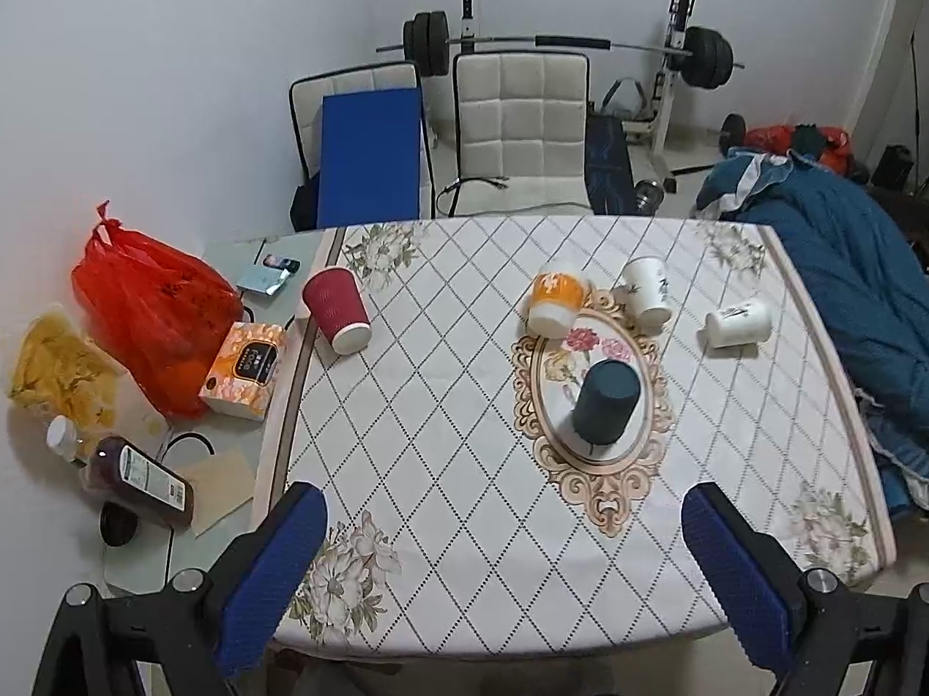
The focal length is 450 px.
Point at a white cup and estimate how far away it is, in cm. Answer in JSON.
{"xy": [647, 288], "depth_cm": 61.0}
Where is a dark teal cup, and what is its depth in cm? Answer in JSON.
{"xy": [605, 404], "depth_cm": 47.2}
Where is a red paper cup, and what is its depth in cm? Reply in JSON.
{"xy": [338, 309], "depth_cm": 58.3}
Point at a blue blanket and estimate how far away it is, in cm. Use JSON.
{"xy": [887, 327], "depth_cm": 100.1}
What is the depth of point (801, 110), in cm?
202.9
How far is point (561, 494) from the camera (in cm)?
50.3
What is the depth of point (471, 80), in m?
1.107
